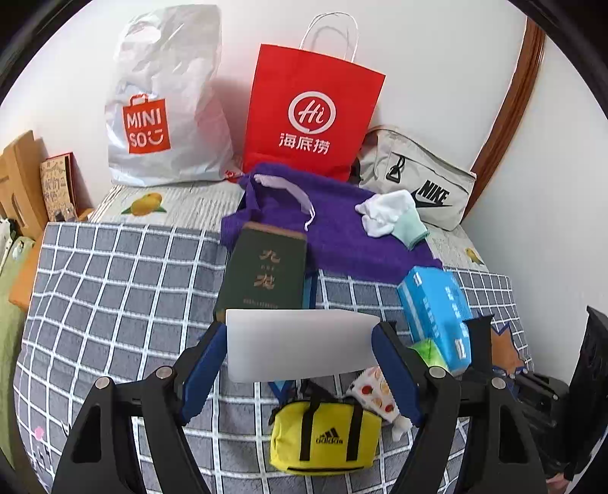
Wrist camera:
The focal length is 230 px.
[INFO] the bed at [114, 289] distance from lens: 22 centimetres
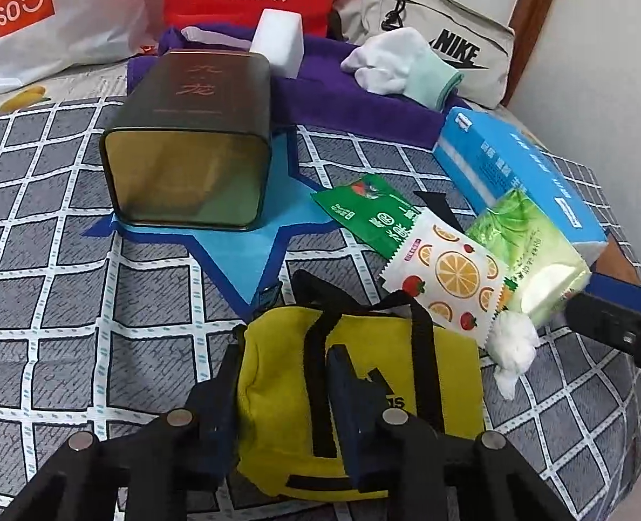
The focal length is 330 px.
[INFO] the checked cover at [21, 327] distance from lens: 10 centimetres
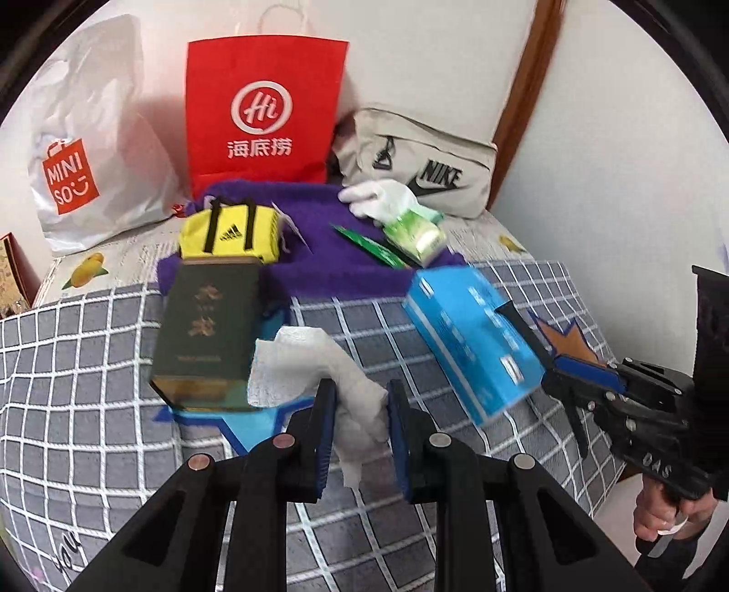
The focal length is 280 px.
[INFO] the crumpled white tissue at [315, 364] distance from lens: 13 centimetres
